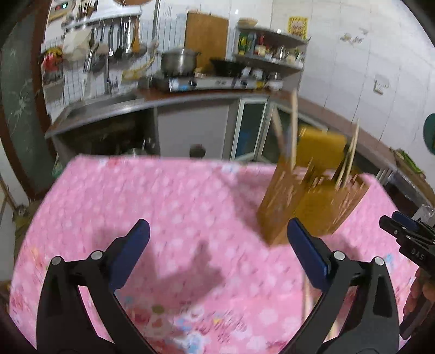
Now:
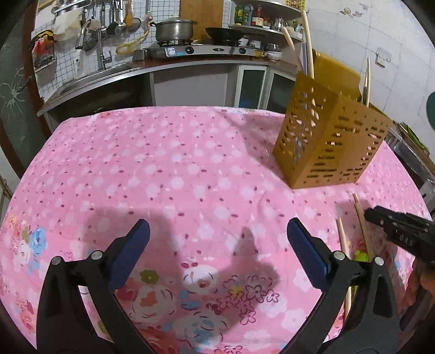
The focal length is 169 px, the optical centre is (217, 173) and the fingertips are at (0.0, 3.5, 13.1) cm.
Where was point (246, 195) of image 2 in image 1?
[229, 254]
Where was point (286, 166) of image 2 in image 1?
[267, 226]
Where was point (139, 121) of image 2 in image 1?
[144, 175]
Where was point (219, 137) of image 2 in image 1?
[212, 199]
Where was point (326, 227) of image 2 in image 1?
[293, 278]
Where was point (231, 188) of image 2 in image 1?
[218, 249]
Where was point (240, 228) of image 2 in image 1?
[223, 279]
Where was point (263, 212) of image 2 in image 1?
[241, 268]
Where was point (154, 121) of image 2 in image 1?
[157, 178]
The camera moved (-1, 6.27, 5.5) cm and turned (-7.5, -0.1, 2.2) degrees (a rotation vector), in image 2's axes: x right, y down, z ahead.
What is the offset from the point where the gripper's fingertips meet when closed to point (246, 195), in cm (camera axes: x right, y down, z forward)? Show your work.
In image 1: (229, 254)
Lens distortion: too large to triangulate
Depth ≈ 18.4 cm
Right of the camera = (x − centre x) × depth / focal length = (246 − 217) × 18.4 / 169 = 3.2 cm
Down from the camera = (y − centre y) × depth / focal length = (195 − 173) × 18.4 / 169 = 2.4 cm
From the fingertips = (right, down, depth) − fingertips = (3.2, 2.4, 18.4) − (0.0, 3.5, 13.1) = (3.2, -1.1, 5.3) cm
Between the fingers? no
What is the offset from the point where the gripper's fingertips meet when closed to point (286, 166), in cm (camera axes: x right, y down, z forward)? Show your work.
In image 1: (267, 226)
Lens distortion: too large to triangulate
Depth ≈ 21.1 cm
Right of the camera ≈ 9.2 cm
Down from the camera ≈ -1.0 cm
From the fingertips = (right, down, depth) − fingertips = (9.2, -1.0, 21.1) − (0.0, 3.5, 13.1) = (9.2, -4.5, 8.0) cm
Between the fingers? no
